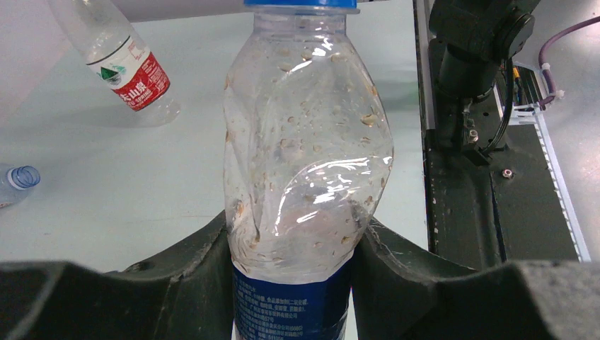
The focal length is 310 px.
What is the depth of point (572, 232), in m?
0.282
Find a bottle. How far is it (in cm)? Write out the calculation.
Pixel: (107, 42)
Opposite edges: (94, 72), (140, 37)
Apparent size = √((140 − 94)² + (72 − 37)²) = 58 px
True size ≈ 7.1 cm
Depth = focal length × true size / apparent size = 310 × 7.1 / 58 = 37.9 cm
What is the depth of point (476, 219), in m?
0.303
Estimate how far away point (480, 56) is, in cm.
29.8
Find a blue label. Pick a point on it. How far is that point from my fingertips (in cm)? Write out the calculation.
Where the fingertips would meet: at (297, 207), depth ≈ 14.9 cm
Blue label: at (284, 312), depth ≈ 9.3 cm
Forward = object depth − fingertip depth = 9.3 − 14.9 = -5.6 cm
Right of the fingertips ≈ -0.3 cm
Down from the fingertips ≈ 2.6 cm
Straight-line distance = √(forward² + right² + down²) = √((-5.6)² + (-0.3)² + 2.6²) = 6.2 cm
